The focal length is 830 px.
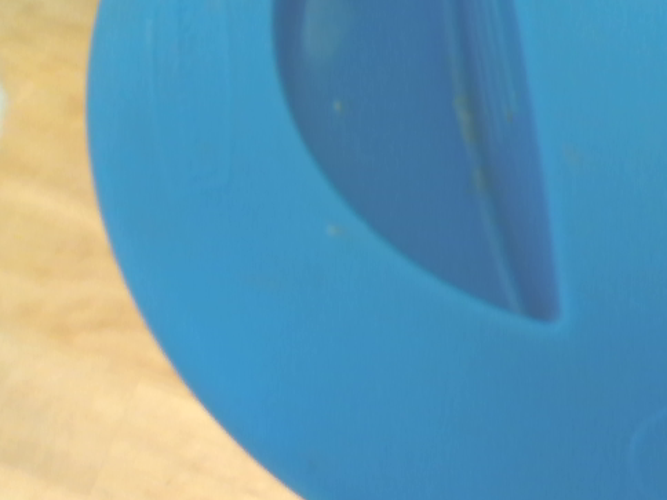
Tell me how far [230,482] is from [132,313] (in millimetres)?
83

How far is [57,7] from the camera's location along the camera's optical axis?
384 mm

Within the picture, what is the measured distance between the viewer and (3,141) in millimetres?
372

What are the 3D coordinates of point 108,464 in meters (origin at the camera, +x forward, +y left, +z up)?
(0.354, 0.094, -0.089)

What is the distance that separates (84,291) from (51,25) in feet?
0.408

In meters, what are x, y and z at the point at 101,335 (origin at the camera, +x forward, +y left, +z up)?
(0.363, 0.100, -0.037)

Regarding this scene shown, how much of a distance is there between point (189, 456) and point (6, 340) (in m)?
0.092

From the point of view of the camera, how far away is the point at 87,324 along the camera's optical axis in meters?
0.363

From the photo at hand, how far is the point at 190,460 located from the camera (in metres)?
0.358

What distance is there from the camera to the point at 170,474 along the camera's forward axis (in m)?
0.356

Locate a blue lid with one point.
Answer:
(443, 238)

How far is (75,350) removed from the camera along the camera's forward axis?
1.184ft

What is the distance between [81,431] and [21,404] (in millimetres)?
28

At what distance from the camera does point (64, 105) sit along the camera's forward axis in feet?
1.239

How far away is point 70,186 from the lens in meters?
0.372
